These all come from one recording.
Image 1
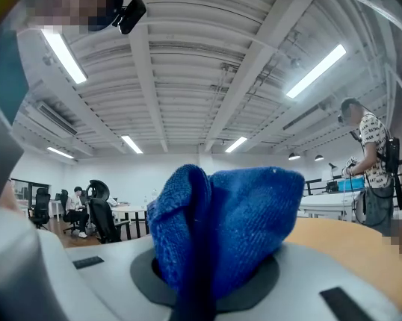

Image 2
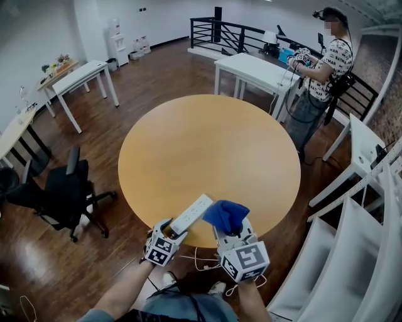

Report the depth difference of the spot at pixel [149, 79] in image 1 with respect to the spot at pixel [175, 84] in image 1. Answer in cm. -33
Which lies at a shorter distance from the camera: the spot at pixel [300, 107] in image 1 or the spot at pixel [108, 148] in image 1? spot at pixel [300, 107] in image 1
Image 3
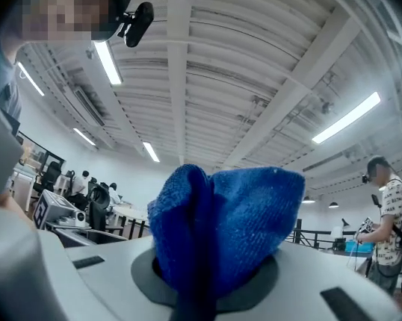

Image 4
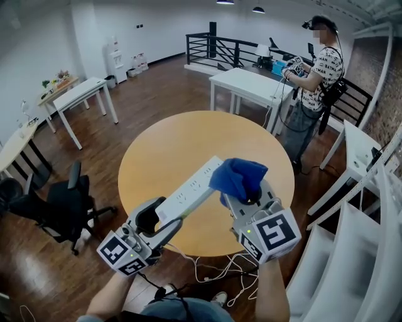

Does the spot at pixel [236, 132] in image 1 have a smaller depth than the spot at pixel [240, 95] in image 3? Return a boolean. false
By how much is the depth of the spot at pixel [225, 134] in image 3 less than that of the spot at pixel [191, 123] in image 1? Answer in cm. 52
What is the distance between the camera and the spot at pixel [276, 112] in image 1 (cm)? 259
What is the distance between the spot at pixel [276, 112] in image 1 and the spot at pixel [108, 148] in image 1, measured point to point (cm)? 569
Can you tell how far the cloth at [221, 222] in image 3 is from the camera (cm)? 8
